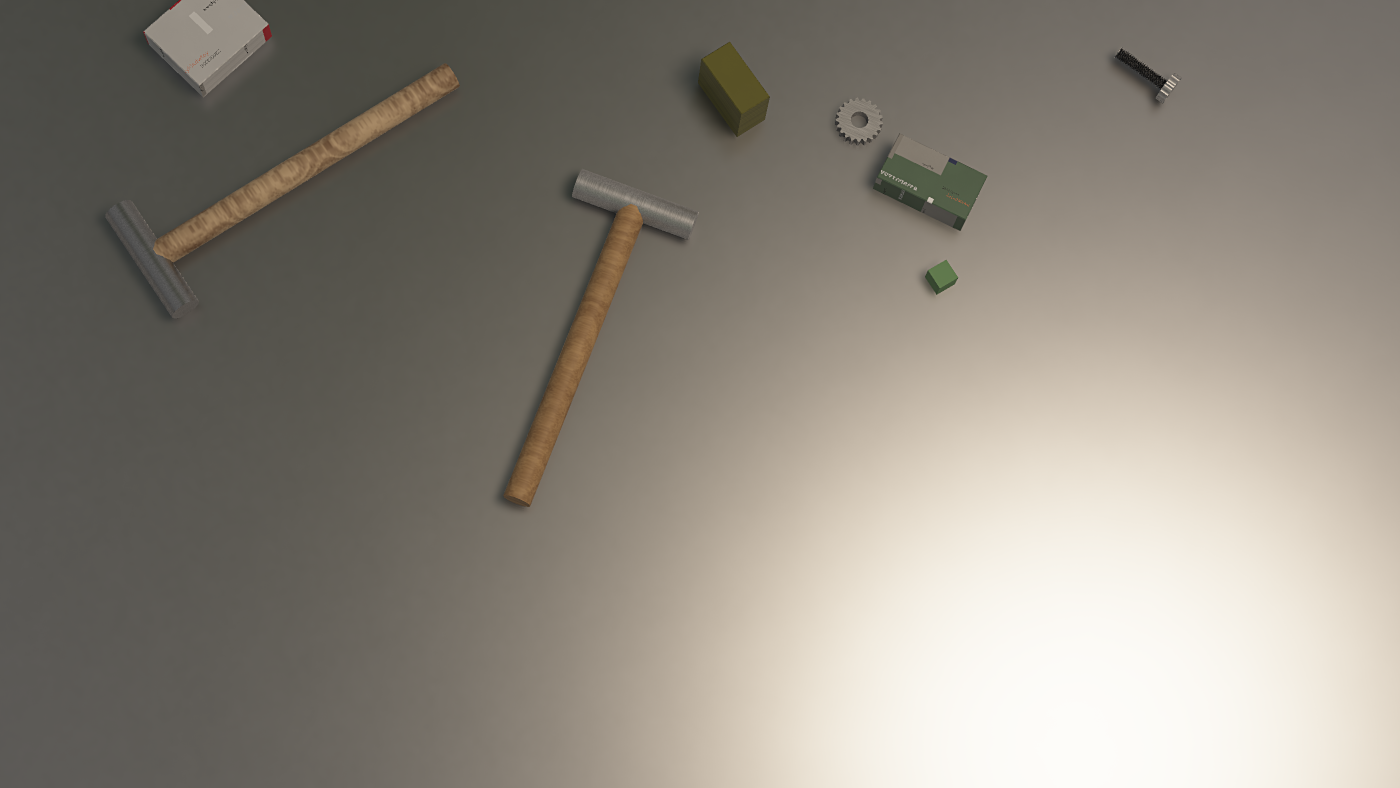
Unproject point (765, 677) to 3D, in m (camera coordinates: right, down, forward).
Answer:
(0.056, 0.241, 2.112)

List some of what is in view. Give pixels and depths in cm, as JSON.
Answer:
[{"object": "hammer", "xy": [262, 191], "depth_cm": 217.3}]

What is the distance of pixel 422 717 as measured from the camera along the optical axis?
2087mm

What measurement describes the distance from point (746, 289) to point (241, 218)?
447 millimetres

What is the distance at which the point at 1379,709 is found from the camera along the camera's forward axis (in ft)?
7.00

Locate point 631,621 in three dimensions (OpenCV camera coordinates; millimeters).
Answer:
(-58, 194, 2118)

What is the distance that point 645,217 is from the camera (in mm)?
2190

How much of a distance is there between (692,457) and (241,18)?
56.1cm

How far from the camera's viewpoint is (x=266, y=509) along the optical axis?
2.12m

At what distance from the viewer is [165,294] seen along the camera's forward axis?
2.15 m

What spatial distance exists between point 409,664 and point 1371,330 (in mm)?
901

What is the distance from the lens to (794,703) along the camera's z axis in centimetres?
210.7

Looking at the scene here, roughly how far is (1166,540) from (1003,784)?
0.851ft

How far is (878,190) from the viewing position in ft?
7.31

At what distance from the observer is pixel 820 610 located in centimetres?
212.9
